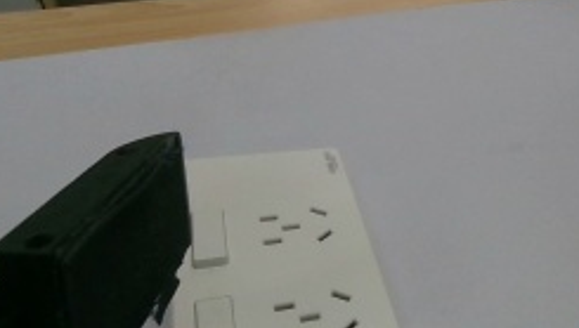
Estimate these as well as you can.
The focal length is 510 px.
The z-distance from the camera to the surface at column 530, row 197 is 28.7 centimetres.
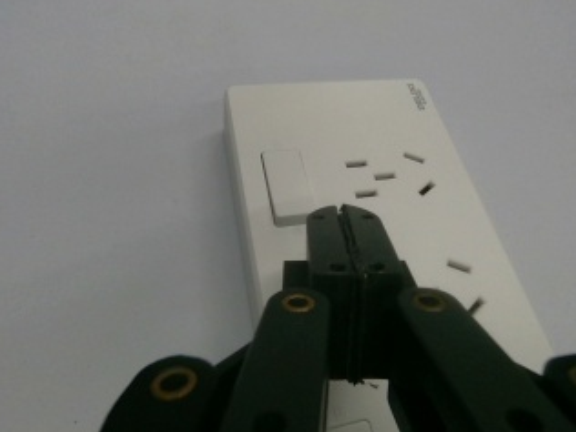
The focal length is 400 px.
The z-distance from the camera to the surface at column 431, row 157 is 14.8 centimetres.
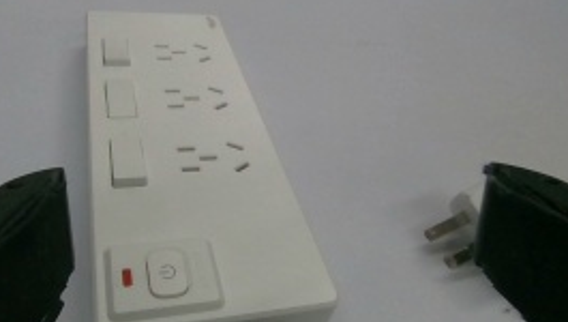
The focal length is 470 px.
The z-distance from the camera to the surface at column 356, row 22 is 40.4 centimetres.
